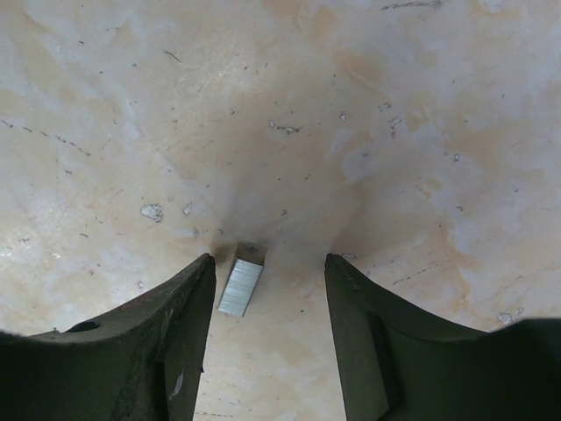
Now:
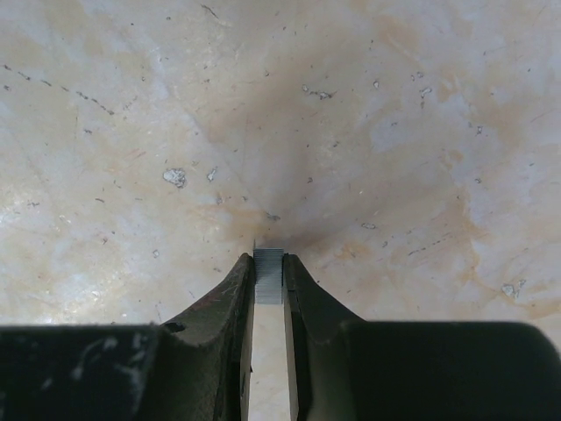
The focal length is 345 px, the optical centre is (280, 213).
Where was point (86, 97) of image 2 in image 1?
[64, 141]
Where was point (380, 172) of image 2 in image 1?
[356, 202]
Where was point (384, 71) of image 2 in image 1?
[350, 104]
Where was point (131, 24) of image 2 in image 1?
[100, 72]
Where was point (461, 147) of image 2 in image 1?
[438, 175]
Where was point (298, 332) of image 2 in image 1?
on the gripper
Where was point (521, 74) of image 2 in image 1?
[494, 100]
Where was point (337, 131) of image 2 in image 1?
[308, 163]
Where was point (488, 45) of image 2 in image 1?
[456, 73]
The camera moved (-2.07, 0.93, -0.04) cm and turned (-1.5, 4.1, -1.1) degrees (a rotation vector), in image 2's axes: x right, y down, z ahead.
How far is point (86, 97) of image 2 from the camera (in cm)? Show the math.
Same point in image 1: (64, 141)
Lens distortion: small
With the camera's turn undone = (64, 141) rotated by (1.5, -4.1, 1.1) degrees = (28, 123)
Shift in x = 28 − 86 = -58 px
Pixels from centre = 28 − 280 = -252 px
Depth = (focal length × move right − pixels from centre × move ahead) / shift = (345 × (-2.07) − (-252) × (-0.04)) / (-58) = (-714.15 − 10.08) / (-58) = -724.23 / (-58) = 12.5 cm
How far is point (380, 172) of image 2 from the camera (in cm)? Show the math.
Same point in image 1: (356, 202)
Lens distortion: small
With the camera's turn undone = (356, 202) rotated by (1.5, -4.1, 1.1) degrees = (331, 194)
Shift in x = 331 − 380 = -49 px
Pixels from centre = 331 − 280 = 51 px
Depth = (focal length × move right − pixels from centre × move ahead) / shift = (345 × (-2.07) − 51 × (-0.04)) / (-49) = (-714.15 − (-2.04)) / (-49) = -712.11 / (-49) = 14.5 cm
